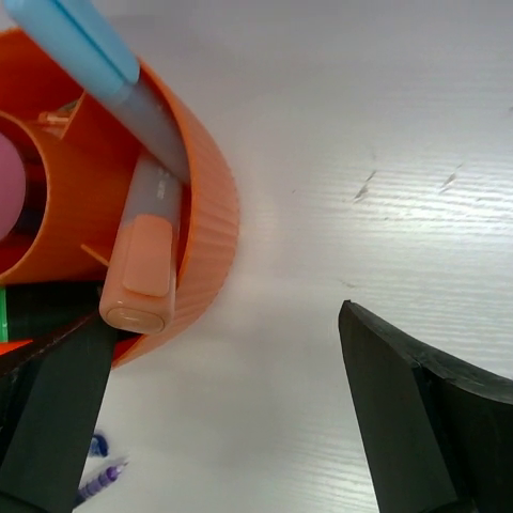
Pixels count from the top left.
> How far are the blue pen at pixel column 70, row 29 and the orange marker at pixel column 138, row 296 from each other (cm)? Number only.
8.2
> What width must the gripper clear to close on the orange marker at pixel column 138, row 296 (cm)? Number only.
2.0
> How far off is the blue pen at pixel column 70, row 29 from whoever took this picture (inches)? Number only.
4.9
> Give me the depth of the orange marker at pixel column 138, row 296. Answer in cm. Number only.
12.8
